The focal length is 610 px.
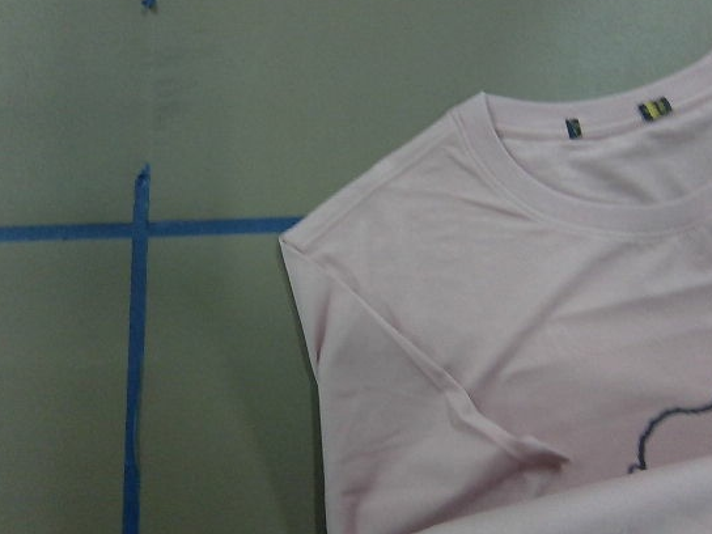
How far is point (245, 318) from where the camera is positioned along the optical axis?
367 mm

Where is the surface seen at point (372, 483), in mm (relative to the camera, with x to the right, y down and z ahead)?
(9, 120, 338)

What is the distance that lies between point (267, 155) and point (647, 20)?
25.6cm

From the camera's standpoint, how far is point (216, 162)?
1.264ft

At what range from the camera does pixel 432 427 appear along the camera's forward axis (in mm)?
345

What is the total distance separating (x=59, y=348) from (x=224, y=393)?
10.6cm

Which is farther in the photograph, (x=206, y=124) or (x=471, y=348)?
(x=206, y=124)

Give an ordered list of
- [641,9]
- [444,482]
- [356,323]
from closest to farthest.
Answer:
[444,482] → [356,323] → [641,9]

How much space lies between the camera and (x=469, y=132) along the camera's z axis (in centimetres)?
37.9

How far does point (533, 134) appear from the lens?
1.239 feet

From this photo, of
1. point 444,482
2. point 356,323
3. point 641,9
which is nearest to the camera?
point 444,482

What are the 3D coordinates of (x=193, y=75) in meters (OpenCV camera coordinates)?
(-0.106, -0.125, 0.396)

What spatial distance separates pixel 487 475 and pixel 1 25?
42.5 cm

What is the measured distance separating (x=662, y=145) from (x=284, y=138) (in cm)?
23.2

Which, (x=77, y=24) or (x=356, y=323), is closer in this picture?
(x=356, y=323)

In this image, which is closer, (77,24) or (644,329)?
(644,329)

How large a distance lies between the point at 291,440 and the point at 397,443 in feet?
0.20

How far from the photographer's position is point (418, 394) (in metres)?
0.35

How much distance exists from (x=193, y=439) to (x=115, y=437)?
0.153 ft

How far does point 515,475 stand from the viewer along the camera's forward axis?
1.116ft

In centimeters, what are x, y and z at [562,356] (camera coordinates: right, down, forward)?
(11.8, 5.1, 35.0)

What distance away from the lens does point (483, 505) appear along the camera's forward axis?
0.34m

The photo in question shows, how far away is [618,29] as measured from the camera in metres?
0.39
